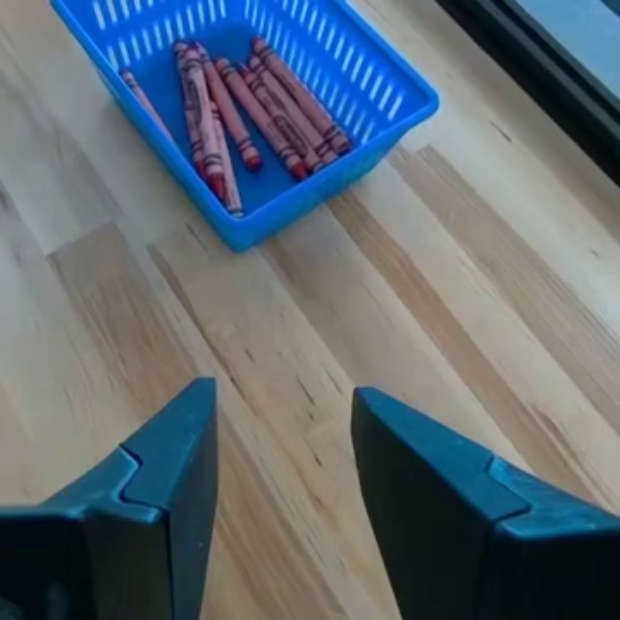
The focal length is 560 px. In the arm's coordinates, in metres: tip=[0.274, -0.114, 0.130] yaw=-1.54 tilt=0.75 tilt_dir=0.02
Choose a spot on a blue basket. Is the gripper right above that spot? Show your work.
Blue basket: at (371, 88)
Going straight down, the gripper lands at: (269, 478)
Offset right in the image ≈ 0.049 m
Offset up in the image ≈ 0.178 m
Image right, in the arm's axes = (cos(yaw), sin(yaw)) = (cos(-1.54), sin(-1.54)) = (0.031, -1.000)
Image up, in the arm's axes = (-sin(yaw), cos(yaw)) = (1.000, 0.031)
Move = offset right × image right + offset up × image up = 0.049 × (0.031, -1.000) + 0.178 × (1.000, 0.031) = (0.180, -0.043) m
New position = tip + move = (0.274, -0.114) + (0.180, -0.043) = (0.454, -0.157) m
Distance to move = √(0.180² + (-0.043)²) = 0.185 m
Lined up (within 0.02 m)? 0.185 ≥ 0.02, so no
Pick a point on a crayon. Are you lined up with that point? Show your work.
Crayon: at (314, 111)
Going straight down, the gripper lands at: (269, 478)
Offset right in the image ≈ 0.026 m
Offset up in the image ≈ 0.184 m
Image right, in the arm's axes = (cos(yaw), sin(yaw)) = (cos(-1.54), sin(-1.54)) = (0.031, -1.000)
Image up, in the arm's axes = (-sin(yaw), cos(yaw)) = (1.000, 0.031)
Move = offset right × image right + offset up × image up = 0.026 × (0.031, -1.000) + 0.184 × (1.000, 0.031) = (0.185, -0.020) m
New position = tip + move = (0.274, -0.114) + (0.185, -0.020) = (0.459, -0.134) m
Distance to move = √(0.185² + (-0.020)²) = 0.186 m
Lined up (within 0.02 m)? 0.186 ≥ 0.02, so no
